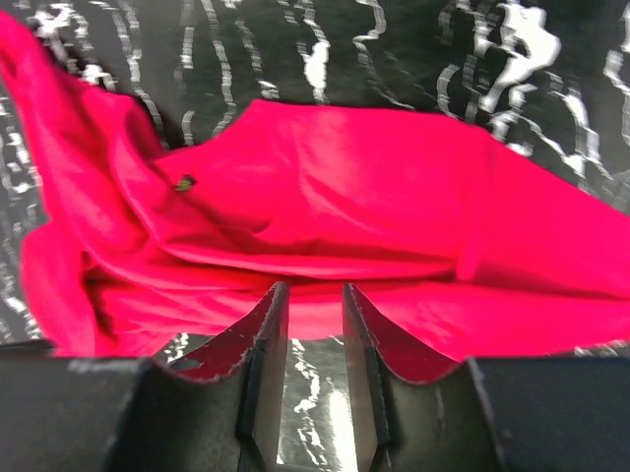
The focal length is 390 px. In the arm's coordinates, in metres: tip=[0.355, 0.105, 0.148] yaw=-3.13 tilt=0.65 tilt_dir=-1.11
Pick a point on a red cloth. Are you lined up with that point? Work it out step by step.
Red cloth: pixel (484, 255)
Where the gripper would land if lowered vertically: (374, 218)
Offset right in the picture ≈ 0.072 m
Offset up in the picture ≈ -0.019 m
Picture right, in the arm's axes = (cos(yaw), sin(yaw)) = (cos(-3.13), sin(-3.13)) = (-1.000, -0.012)
Picture up, in the arm's axes = (-sin(yaw), cos(yaw)) = (0.012, -1.000)
Move = offset right × picture right + offset up × picture up = 0.072 × (-1.000, -0.012) + (-0.019) × (0.012, -1.000) = (-0.072, 0.018) m
New position = tip + move = (0.355, 0.105) + (-0.072, 0.018) = (0.283, 0.123) m
Length of the move = √((-0.072)² + 0.018²) = 0.074 m
Lined up (within 0.02 m)? 0.074 ≥ 0.02, so no
